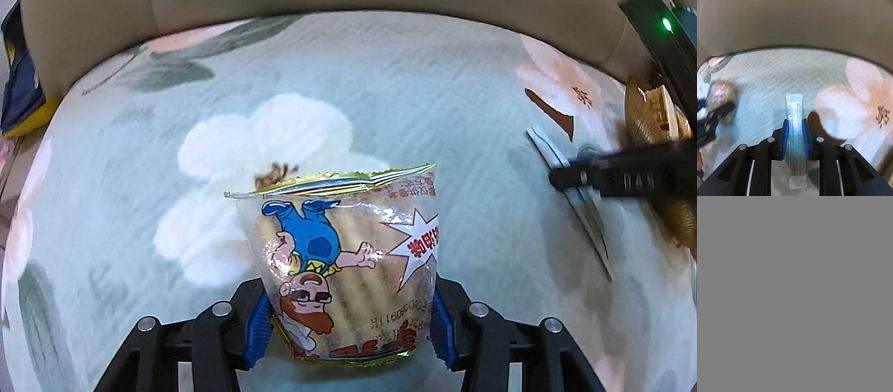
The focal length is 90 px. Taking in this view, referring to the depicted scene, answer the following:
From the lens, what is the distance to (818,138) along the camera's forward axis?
0.07 meters

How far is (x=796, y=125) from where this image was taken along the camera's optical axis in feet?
0.35

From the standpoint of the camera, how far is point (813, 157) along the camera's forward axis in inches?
2.37

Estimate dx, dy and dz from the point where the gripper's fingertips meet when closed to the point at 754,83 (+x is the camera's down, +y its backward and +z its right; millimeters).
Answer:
(-62, -8, -65)

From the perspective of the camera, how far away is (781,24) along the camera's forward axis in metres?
0.11

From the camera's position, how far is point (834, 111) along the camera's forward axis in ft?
0.35

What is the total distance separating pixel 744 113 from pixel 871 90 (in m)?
0.20

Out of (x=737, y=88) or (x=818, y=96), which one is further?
(x=737, y=88)

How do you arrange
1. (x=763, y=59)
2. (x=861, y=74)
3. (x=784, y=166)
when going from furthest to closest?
(x=763, y=59), (x=861, y=74), (x=784, y=166)

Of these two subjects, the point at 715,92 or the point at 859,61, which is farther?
the point at 859,61

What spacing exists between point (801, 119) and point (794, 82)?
0.169 ft

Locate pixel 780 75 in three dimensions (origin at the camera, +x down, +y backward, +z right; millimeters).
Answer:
(-34, -134, -21)

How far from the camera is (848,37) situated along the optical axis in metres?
0.10

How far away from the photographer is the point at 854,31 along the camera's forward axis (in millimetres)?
83

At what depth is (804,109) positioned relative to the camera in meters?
0.11

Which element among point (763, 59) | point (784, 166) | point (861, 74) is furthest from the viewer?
point (763, 59)

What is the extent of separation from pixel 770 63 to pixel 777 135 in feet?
0.38

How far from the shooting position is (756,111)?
122 millimetres

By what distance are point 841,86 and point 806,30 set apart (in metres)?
0.10

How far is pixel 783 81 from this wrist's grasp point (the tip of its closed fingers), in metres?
0.06

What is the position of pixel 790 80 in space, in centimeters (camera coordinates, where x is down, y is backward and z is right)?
(-2.5, -12.9, -0.7)

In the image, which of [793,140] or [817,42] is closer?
[793,140]

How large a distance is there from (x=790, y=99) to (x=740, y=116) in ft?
0.27

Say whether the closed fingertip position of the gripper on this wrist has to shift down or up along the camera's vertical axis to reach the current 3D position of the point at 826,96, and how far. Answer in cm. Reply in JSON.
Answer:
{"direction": "up", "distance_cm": 4.1}

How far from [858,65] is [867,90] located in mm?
46

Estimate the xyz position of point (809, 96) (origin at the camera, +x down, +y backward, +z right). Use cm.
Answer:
(-0.2, -11.8, 1.9)

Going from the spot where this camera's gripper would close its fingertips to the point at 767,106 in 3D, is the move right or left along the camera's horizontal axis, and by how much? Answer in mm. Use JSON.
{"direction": "left", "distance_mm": 39}
